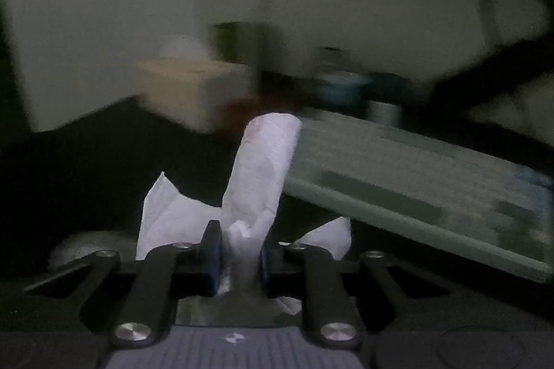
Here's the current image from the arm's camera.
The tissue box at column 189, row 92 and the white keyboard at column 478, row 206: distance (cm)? 35.9 cm
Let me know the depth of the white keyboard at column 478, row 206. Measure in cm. 25.5 cm
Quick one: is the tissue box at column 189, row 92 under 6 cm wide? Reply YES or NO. NO
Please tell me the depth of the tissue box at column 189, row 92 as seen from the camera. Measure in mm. 449 mm
